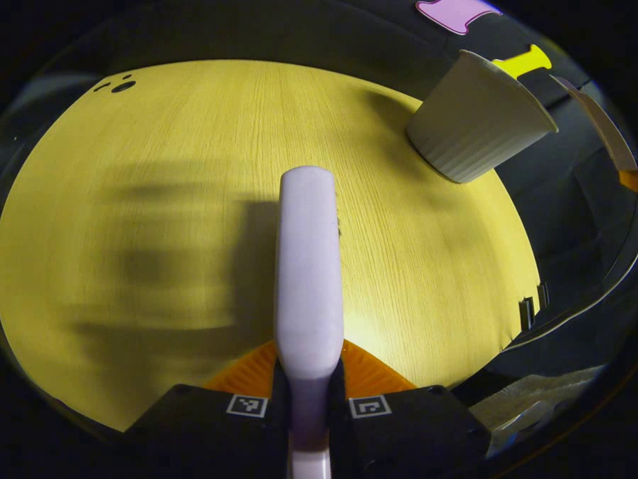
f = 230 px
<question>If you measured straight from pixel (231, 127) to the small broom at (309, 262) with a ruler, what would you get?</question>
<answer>218mm</answer>
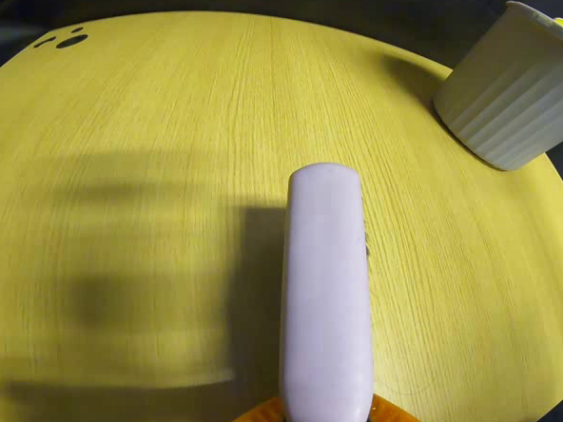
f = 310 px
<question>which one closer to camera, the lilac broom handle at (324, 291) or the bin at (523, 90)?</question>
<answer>the lilac broom handle</answer>
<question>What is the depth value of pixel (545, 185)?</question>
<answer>351mm</answer>
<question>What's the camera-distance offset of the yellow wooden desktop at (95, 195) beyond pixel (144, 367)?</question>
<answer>49mm</answer>
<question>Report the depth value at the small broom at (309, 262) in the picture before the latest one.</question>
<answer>116mm</answer>
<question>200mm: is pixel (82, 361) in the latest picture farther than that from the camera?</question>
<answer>nope</answer>
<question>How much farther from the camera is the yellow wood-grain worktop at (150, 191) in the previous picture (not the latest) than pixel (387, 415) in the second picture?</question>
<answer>77mm</answer>
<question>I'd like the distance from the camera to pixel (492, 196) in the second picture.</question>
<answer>279mm</answer>
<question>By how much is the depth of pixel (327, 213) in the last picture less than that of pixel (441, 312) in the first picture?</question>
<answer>84mm</answer>
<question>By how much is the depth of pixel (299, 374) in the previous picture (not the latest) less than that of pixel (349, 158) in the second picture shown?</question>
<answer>158mm</answer>
